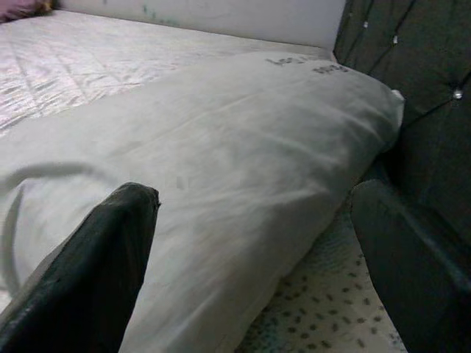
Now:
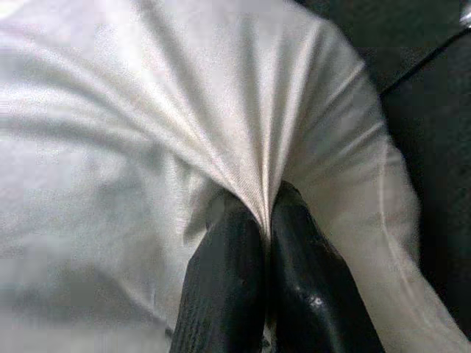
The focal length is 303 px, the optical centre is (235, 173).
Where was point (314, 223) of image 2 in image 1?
on the gripper
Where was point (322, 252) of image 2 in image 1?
on the gripper
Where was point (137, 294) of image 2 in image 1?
out of view
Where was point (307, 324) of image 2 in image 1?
on the gripper
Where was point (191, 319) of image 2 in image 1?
on the gripper
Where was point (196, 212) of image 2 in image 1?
out of view
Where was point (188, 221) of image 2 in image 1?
out of view
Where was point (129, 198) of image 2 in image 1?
out of view
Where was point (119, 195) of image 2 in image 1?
out of view
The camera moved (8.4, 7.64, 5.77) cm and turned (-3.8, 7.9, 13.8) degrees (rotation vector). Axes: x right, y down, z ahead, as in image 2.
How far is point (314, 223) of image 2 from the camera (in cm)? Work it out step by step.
Match in image 1: it moves with the camera, so can't triangulate
Estimated depth ~ 7.2 cm
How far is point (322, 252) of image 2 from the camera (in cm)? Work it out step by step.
Match in image 1: it moves with the camera, so can't triangulate
Estimated depth ~ 6.5 cm
